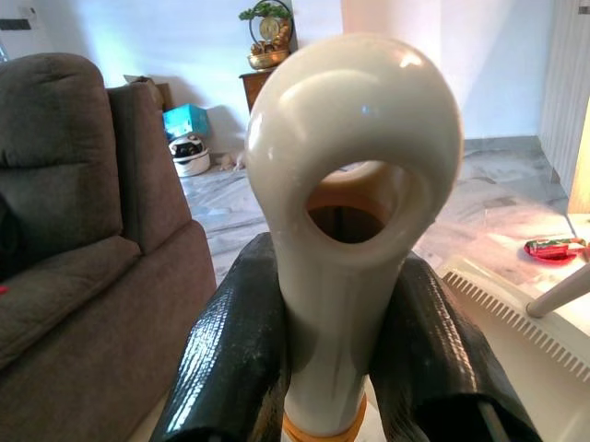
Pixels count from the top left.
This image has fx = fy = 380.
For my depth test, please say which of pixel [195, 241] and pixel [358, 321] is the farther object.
pixel [195, 241]
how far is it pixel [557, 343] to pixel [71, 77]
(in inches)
about 36.7 inches
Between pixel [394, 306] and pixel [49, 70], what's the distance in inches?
about 36.7 inches
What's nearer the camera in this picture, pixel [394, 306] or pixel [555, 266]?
pixel [394, 306]
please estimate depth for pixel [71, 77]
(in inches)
about 30.5 inches
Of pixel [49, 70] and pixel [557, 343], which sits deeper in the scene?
pixel [49, 70]
